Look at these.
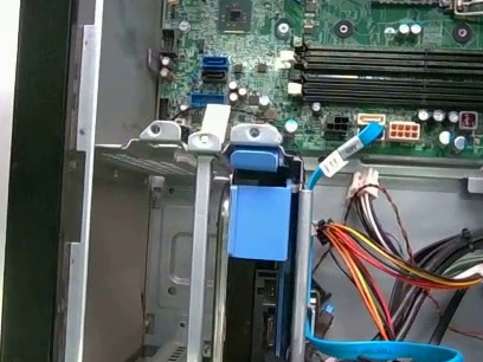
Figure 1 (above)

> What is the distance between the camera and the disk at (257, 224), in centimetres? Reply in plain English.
Around 16.6 centimeters.
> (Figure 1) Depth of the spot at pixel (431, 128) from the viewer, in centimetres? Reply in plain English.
About 29.7 centimeters from the camera.
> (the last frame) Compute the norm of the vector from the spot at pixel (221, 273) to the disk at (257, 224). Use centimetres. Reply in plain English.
About 2.4 centimeters apart.
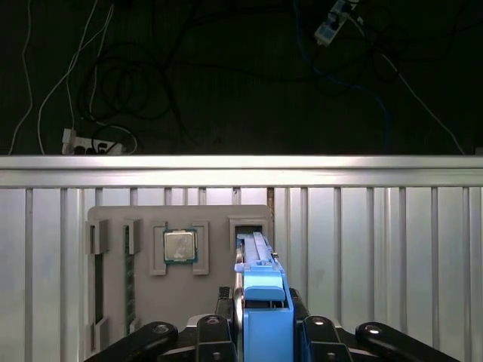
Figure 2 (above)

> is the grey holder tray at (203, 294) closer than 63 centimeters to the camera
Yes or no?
Yes.
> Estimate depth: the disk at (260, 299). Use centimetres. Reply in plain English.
12.9 centimeters.
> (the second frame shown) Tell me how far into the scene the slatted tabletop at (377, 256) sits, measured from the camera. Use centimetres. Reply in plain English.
Estimated at 35.3 centimeters.
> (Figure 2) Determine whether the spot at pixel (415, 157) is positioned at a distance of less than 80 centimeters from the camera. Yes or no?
Yes.
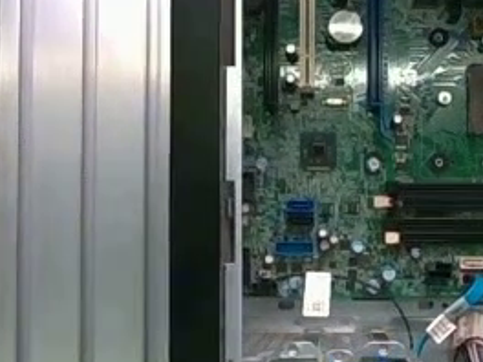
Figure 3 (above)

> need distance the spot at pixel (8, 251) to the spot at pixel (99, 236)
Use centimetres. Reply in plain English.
Straight line: 5.8 centimeters.
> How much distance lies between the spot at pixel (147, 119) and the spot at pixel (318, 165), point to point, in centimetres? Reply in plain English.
About 11.3 centimeters, straight-line.
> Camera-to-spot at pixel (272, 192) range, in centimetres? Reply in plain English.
Depth: 43.1 centimeters.
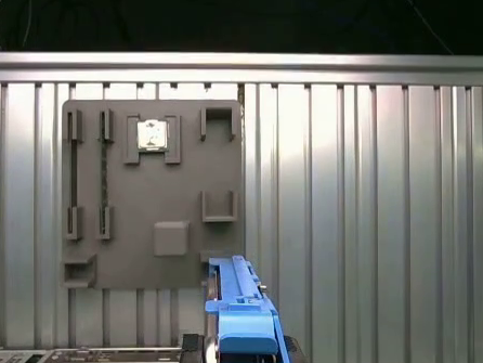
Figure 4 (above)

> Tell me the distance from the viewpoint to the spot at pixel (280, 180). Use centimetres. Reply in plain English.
I'd say 51.2 centimeters.
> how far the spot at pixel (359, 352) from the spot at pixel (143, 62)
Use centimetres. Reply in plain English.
Around 42.8 centimeters.
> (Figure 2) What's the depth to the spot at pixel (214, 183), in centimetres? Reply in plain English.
The camera is 34.7 centimeters from the spot at pixel (214, 183).
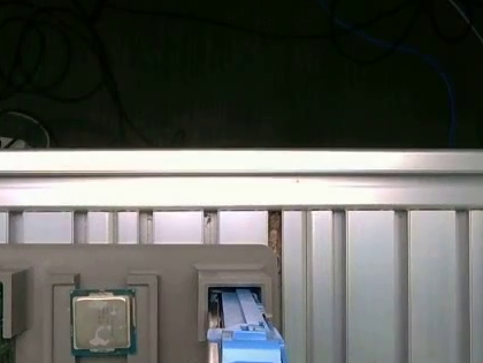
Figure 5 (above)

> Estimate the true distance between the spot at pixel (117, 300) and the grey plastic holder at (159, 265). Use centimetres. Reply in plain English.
I'd say 3.2 centimeters.
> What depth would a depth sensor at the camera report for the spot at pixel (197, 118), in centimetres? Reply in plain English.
That's 111.9 centimeters.
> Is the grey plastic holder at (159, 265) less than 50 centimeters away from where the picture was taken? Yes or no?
Yes.
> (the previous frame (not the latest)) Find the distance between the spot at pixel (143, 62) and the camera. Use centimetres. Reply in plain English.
49.9 centimeters or so.
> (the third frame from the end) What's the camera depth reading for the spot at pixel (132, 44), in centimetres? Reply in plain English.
The depth is 47.1 centimeters.
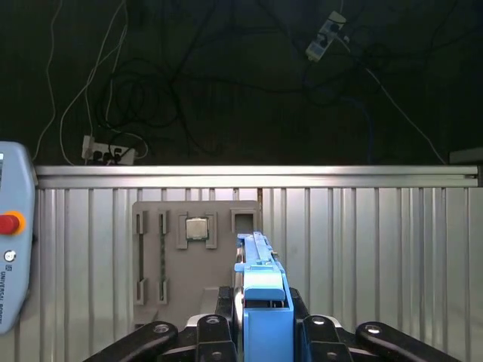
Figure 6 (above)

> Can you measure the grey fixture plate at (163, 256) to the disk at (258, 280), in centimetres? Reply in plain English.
Around 37.5 centimeters, point to point.
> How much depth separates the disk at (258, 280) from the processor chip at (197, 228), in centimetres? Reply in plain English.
By about 33.7 centimeters.
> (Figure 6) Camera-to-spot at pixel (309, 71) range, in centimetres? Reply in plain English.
Depth: 134.5 centimeters.
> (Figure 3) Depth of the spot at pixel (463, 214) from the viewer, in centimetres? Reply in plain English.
Maybe 41.2 centimeters.
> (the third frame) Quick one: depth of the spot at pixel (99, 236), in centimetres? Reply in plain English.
I'd say 46.1 centimeters.
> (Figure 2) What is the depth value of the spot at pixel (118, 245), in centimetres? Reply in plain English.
Roughly 32.9 centimeters.
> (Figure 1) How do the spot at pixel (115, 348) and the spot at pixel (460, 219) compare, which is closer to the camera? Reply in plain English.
It looks like the spot at pixel (115, 348) is nearer.
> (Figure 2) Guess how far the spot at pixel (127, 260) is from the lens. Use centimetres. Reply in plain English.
The camera is 31.9 centimeters from the spot at pixel (127, 260).
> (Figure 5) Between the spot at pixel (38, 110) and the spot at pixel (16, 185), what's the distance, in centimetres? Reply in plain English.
Around 91.1 centimeters, point to point.
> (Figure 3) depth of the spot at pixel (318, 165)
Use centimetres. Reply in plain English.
42.9 centimeters, roughly.
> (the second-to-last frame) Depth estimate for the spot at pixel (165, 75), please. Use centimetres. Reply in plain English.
It's 111.9 centimeters away.
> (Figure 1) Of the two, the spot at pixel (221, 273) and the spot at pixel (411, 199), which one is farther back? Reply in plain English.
The spot at pixel (411, 199), it's more distant.
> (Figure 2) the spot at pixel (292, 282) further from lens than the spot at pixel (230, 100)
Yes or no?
No.
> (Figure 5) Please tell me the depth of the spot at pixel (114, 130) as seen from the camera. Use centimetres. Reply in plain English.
It's about 110.1 centimeters away.
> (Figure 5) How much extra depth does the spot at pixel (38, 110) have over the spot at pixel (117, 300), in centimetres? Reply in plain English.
The spot at pixel (38, 110) is farther by 84.0 centimeters.
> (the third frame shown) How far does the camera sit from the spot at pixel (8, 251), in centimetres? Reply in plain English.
That's 46.8 centimeters.
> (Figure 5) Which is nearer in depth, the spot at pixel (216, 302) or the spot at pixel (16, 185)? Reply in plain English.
The closer one is the spot at pixel (216, 302).
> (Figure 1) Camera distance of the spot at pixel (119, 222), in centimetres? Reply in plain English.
Estimated at 26.1 centimeters.
